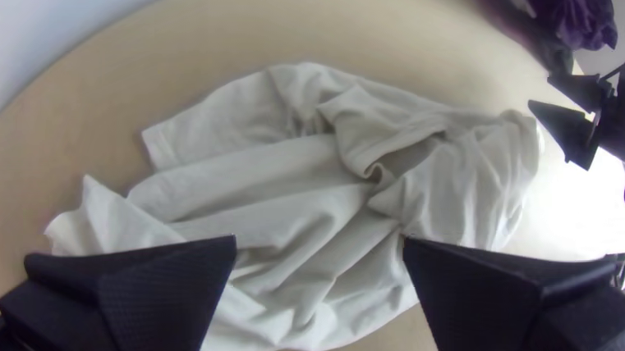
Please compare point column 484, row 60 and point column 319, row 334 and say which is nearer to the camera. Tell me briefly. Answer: Point column 319, row 334, it seems.
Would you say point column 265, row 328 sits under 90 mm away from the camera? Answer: no
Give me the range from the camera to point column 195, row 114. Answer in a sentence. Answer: I'd say 249 mm.
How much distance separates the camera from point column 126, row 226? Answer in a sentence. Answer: I'd estimate 206 mm.
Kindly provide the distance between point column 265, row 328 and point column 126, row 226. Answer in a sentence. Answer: They're about 146 mm apart.
